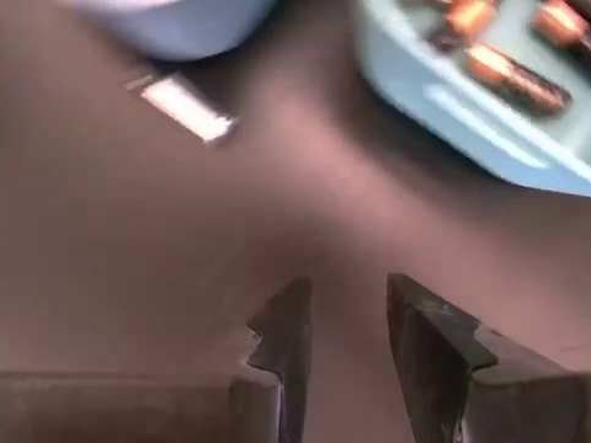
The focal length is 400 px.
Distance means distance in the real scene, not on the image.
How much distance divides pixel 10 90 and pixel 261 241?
0.445 feet

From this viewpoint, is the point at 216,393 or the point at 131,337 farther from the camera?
the point at 131,337

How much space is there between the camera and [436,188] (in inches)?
7.38

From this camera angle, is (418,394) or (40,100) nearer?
(418,394)

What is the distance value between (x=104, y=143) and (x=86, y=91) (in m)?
0.03

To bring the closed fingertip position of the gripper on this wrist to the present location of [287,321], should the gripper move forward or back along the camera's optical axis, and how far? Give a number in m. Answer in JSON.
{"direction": "back", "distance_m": 0.033}

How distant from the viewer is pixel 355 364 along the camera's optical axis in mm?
189

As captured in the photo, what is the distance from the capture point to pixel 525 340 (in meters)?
0.19

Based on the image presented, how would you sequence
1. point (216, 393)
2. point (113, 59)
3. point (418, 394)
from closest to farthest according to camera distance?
point (216, 393) → point (418, 394) → point (113, 59)

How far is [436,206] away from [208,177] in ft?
0.35

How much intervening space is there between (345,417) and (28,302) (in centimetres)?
15.9

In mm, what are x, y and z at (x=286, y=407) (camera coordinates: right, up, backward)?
(-1, -30, -64)

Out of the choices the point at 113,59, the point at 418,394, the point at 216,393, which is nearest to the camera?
the point at 216,393

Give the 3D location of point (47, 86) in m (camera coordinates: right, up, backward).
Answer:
(-0.115, 0.062, -0.186)

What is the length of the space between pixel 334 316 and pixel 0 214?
16.3cm

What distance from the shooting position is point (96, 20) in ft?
0.61

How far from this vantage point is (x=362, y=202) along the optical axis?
0.615 ft

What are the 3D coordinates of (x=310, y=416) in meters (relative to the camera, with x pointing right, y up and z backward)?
(0.007, -0.093, -0.189)

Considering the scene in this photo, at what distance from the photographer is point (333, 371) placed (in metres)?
0.19

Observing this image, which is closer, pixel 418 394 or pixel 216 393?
pixel 216 393

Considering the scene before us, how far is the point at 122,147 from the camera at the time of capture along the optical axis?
7.36 inches

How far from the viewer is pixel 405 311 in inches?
3.26

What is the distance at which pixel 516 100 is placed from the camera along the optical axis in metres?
0.19

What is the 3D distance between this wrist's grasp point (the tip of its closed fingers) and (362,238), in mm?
82

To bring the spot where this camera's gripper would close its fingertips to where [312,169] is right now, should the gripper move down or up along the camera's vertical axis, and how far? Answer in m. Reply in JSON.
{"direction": "up", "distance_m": 0.044}

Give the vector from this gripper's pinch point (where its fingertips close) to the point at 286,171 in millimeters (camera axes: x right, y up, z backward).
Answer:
(-17, 43, -79)

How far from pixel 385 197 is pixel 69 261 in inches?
5.95
